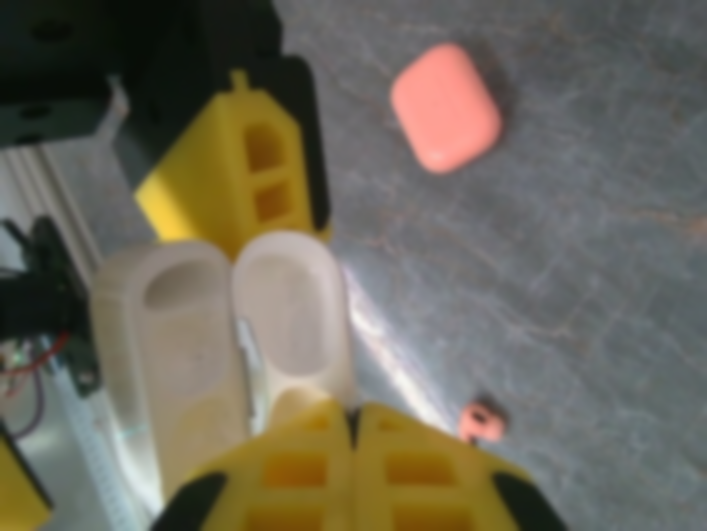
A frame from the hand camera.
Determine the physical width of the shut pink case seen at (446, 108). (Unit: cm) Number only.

4.4

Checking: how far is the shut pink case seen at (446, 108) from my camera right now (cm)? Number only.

20.9

